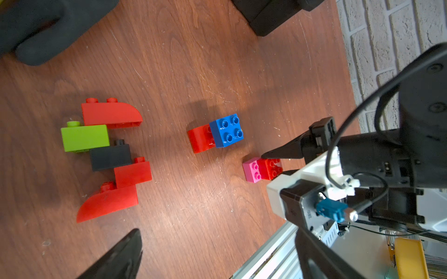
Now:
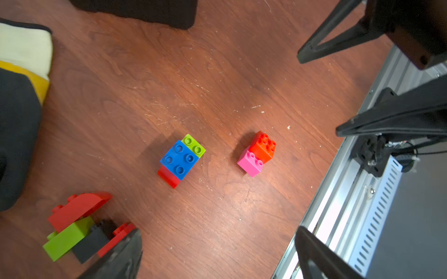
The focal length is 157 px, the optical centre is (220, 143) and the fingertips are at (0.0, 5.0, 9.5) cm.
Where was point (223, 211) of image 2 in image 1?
[222, 197]
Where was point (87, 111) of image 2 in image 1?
[154, 34]
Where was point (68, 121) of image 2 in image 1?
[132, 29]
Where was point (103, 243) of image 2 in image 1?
[123, 163]
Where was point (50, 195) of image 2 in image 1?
[77, 83]
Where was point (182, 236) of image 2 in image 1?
[182, 200]
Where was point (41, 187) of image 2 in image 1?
[72, 68]
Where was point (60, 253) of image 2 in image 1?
[77, 147]
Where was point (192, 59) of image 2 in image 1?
[251, 59]
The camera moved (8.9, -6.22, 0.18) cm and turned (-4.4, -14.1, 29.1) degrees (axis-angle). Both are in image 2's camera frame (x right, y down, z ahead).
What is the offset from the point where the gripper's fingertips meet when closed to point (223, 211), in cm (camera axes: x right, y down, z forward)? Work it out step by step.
Same point in image 1: (222, 197)
Lens distortion: small
Corrected for the turn = (222, 197) rotated by (4.4, 14.1, -29.1) degrees = (284, 169)
Shift in x = 284 - 223 = 61 px
Pixels from centre = 284 - 220 = 64 px
Depth = (focal length × move right - pixels from centre × move ahead) / shift = (157 × 8.9 - 64 × 0.18) / 61 = (1397.3 - 11.52) / 61 = 1385.78 / 61 = 22.7 cm
Right of the camera ≈ 0.5 cm
Down from the camera ≈ 9.3 cm
Offset = (right, down, depth) - fingertips = (0.5, 9.3, 22.7) - (0.0, 5.0, 9.5) = (0.5, 4.3, 13.2) cm
Between the fingers? no
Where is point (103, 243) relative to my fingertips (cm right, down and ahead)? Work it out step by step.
Same point in image 1: (123, 163)
Lens distortion: small
Corrected for the turn = (123, 163) rotated by (4.4, 14.1, -29.1) degrees = (186, 181)
Shift in x = 186 - 103 = 83 px
Pixels from centre = 186 - 220 = -34 px
Depth = (focal length × move right - pixels from centre × move ahead) / shift = (157 × 8.9 - (-34) × 0.18) / 83 = (1397.3 - (-6.12)) / 83 = 1403.42 / 83 = 16.9 cm
Right of the camera ≈ -12.5 cm
Down from the camera ≈ 10.1 cm
Offset = (right, down, depth) - fingertips = (-12.5, 10.1, 16.9) - (0.0, 5.0, 9.5) = (-12.5, 5.1, 7.4) cm
Between the fingers? no
